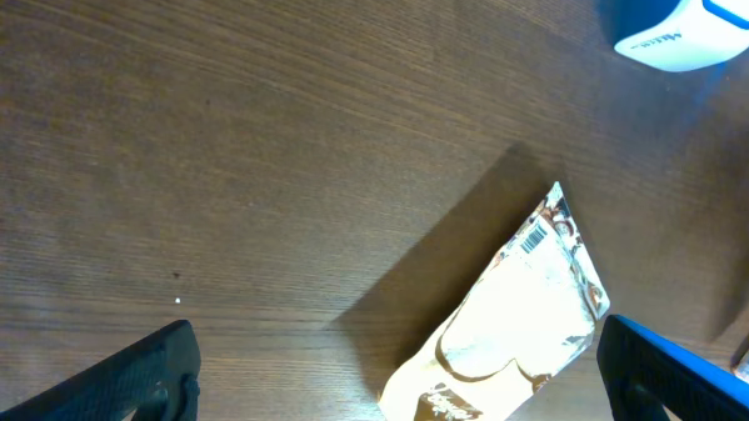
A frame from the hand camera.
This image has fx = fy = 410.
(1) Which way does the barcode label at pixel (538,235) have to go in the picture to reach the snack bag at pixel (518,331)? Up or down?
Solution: Down.
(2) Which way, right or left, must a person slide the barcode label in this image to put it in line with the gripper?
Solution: Left.
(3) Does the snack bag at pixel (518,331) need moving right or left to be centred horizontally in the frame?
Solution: Left.
